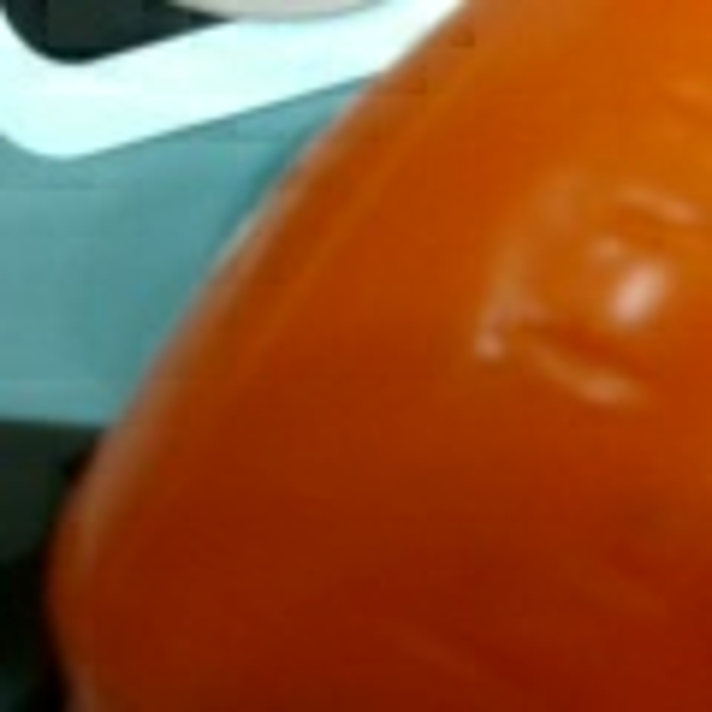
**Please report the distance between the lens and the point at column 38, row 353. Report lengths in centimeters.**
About 28 cm.

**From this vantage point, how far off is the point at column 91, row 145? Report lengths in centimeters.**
About 22 cm.

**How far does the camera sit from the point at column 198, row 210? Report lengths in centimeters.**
Depth: 26 cm.

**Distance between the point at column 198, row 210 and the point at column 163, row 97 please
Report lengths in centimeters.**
I'd say 5 cm.

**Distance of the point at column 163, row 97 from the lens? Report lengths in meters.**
I'd estimate 0.22 m.

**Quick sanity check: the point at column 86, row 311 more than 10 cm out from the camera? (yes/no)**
Yes

